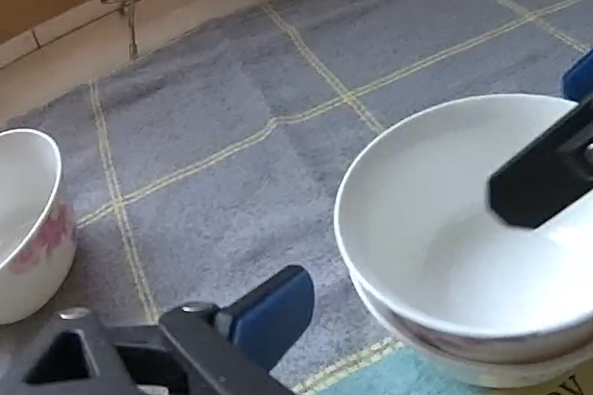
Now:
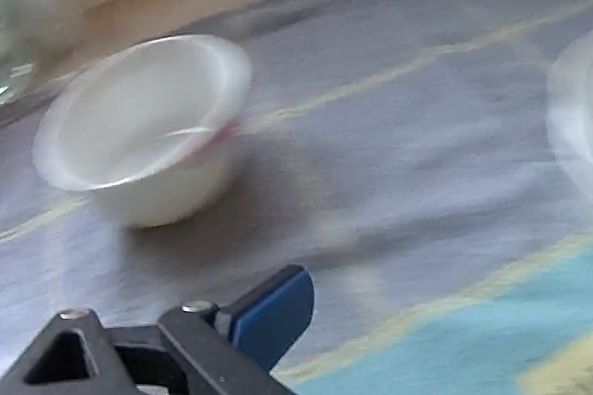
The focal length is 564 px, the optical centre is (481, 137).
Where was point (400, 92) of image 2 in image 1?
[239, 171]
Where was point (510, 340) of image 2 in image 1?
out of view
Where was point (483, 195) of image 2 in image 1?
hidden
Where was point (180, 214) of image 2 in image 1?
[26, 313]
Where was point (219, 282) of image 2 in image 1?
hidden
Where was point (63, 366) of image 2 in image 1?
on the gripper
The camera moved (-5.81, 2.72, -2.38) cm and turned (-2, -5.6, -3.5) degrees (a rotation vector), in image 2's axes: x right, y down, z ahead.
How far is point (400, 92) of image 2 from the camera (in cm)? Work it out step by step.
Same point in image 1: (239, 171)
Lens distortion: too large to triangulate
Depth by eye ≈ 32.7 cm
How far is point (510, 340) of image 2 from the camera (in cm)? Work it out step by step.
Same point in image 1: out of view, so can't triangulate
Depth by eye ≈ 21.8 cm
